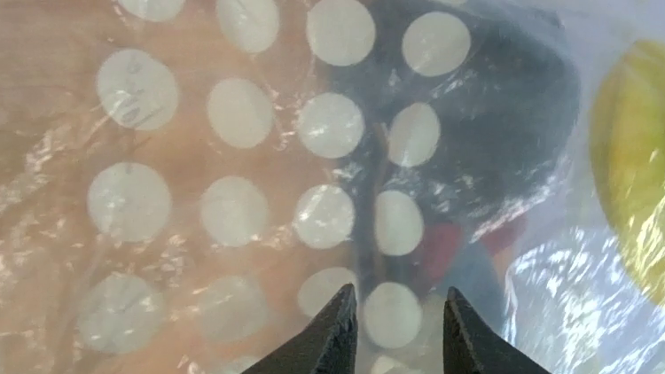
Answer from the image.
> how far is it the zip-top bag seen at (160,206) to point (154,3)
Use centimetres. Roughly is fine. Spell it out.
Eight centimetres.
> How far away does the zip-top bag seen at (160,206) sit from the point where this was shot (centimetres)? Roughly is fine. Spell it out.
Twenty-five centimetres.
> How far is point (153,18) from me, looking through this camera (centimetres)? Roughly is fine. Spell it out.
Twenty-five centimetres.
